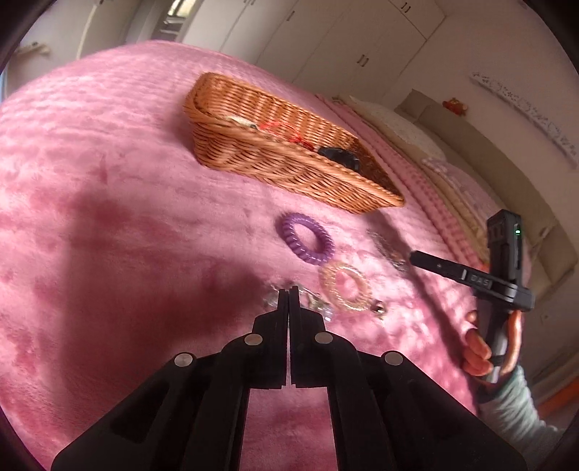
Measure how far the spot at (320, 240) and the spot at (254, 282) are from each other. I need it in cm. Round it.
9 centimetres
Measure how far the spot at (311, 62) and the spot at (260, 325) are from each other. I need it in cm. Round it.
227 centimetres
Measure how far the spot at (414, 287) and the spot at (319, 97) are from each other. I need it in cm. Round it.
131 centimetres
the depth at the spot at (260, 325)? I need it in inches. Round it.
3 inches
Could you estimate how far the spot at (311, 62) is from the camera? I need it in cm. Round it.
159 centimetres
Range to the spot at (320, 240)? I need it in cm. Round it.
21 centimetres
